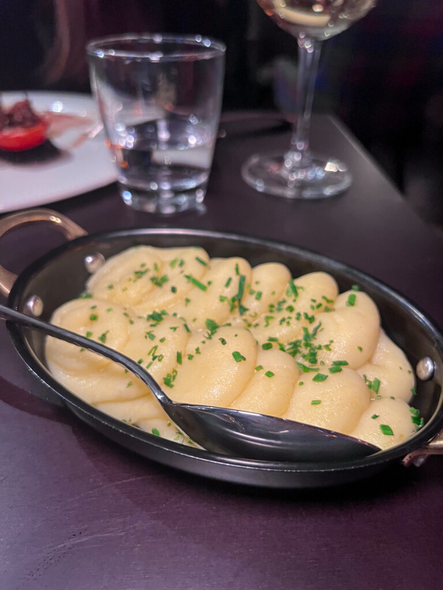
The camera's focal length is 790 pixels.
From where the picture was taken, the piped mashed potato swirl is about 12.8 in away.
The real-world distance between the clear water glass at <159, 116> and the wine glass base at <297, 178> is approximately 4.0 in.
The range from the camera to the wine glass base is 20.0 in.
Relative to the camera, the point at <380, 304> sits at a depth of 13.8 in.
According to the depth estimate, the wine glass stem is 19.8 in from the camera.
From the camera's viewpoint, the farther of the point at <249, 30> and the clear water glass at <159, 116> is the point at <249, 30>.
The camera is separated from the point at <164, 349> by 12.9 in.
